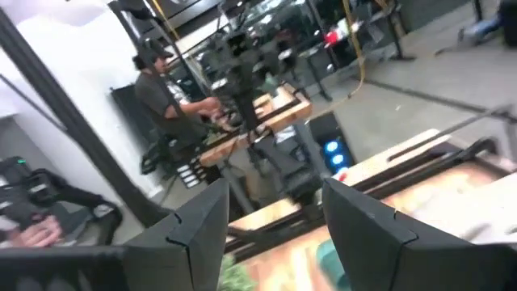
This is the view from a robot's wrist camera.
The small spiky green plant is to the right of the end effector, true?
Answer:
no
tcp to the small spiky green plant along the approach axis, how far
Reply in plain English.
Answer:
For the fingertips to be even with the small spiky green plant, the arm must advance 26.4 centimeters.
